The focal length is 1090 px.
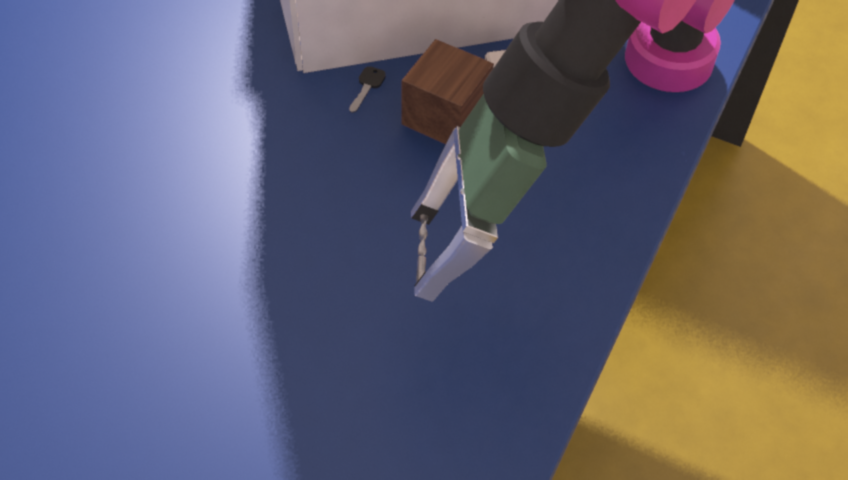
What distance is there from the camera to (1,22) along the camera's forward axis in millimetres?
977

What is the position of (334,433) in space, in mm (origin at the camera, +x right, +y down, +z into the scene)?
(-62, 134, 752)

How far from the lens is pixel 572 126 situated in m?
0.634

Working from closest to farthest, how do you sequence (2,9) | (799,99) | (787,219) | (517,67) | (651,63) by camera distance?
(517,67)
(651,63)
(2,9)
(787,219)
(799,99)

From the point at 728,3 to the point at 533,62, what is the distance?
1.150ft

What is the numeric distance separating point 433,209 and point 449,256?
9.0 centimetres

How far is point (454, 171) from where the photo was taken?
2.422 ft

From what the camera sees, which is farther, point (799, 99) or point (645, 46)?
point (799, 99)

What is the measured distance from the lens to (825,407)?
1.534 m

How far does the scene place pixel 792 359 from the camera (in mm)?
1577

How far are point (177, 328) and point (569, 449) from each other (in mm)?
821

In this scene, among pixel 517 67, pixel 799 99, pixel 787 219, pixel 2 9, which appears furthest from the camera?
pixel 799 99

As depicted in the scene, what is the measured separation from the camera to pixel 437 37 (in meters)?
0.952

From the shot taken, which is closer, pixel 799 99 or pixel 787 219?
pixel 787 219

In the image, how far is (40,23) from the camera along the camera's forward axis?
97.7 cm

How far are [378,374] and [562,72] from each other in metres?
0.277

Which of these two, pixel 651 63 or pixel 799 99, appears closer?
pixel 651 63

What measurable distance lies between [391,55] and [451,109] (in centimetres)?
12.0

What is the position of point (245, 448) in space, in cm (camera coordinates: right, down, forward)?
(-12.2, 14.3, 74.5)

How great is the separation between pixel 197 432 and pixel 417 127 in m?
0.313

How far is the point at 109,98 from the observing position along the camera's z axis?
927 mm

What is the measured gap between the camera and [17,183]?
87.3cm

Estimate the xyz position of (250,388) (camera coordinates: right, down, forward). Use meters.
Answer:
(-0.123, 0.105, 0.771)
